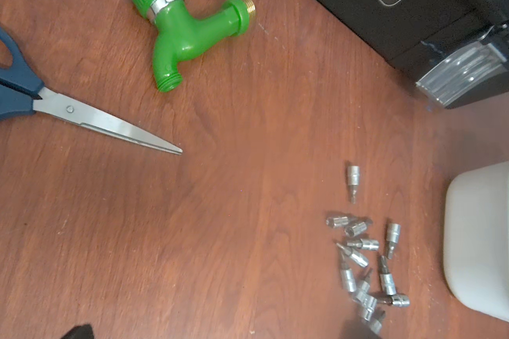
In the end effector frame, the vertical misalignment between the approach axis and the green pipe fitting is 3.5 inches up.
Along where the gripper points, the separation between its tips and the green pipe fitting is 6.2 inches.
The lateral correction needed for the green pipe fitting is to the left.
